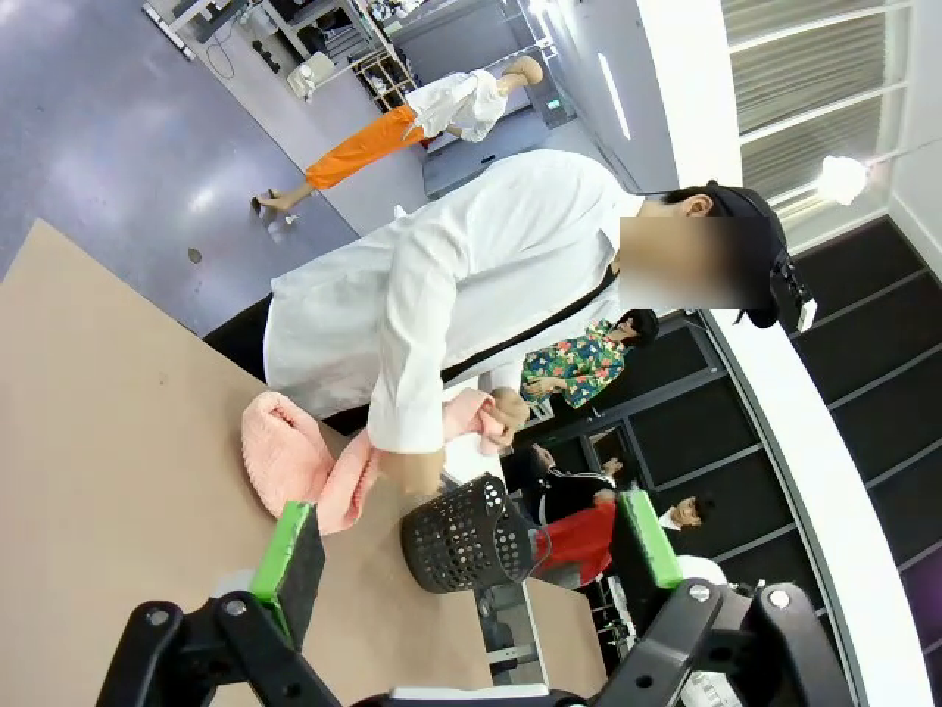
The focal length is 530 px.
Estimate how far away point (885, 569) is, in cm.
305.3
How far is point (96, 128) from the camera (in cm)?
163.9
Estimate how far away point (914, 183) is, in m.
3.470
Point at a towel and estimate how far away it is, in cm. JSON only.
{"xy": [292, 464], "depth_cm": 70.8}
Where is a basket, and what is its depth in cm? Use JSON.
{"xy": [465, 541], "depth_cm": 96.8}
